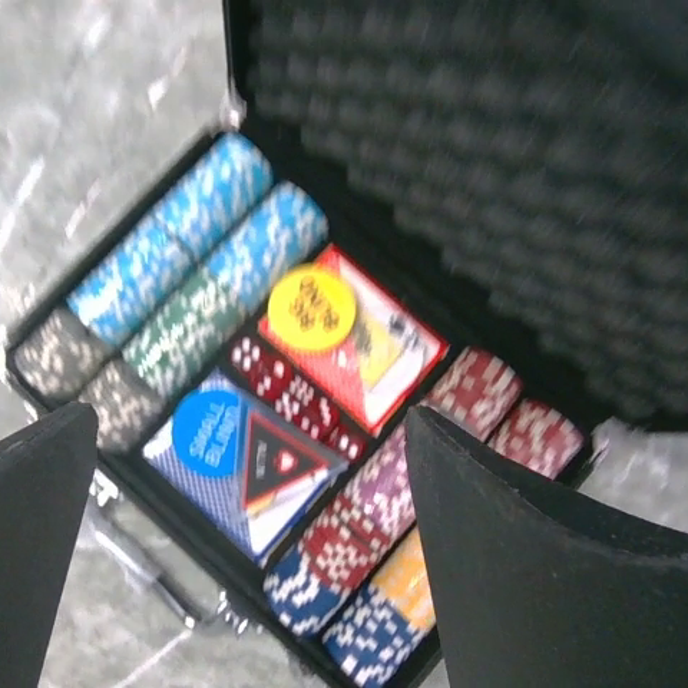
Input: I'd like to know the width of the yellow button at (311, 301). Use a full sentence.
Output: The yellow button at (311, 301) has a width of 5.0 cm.
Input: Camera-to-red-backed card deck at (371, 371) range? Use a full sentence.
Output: In camera coordinates, the red-backed card deck at (371, 371) has a depth of 35.8 cm.
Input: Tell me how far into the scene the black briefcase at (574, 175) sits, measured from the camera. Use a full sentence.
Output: The image puts the black briefcase at (574, 175) at a depth of 22.7 cm.
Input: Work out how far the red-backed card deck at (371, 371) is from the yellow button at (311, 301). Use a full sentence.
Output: The actual distance between the red-backed card deck at (371, 371) and the yellow button at (311, 301) is close to 5.3 cm.
